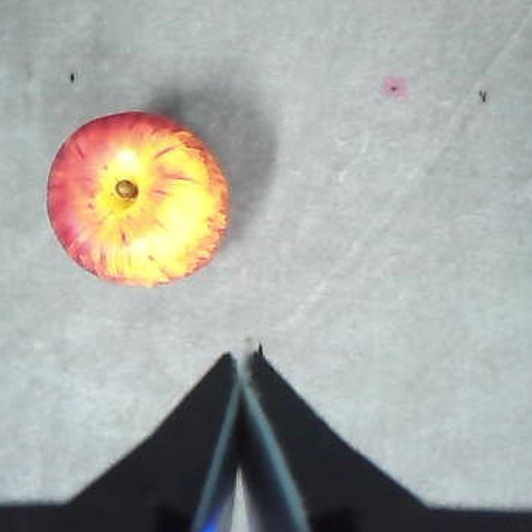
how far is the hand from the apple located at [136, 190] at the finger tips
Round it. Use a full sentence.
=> The straight-line distance between the gripper tips and the apple located at [136, 190] is 16 centimetres.
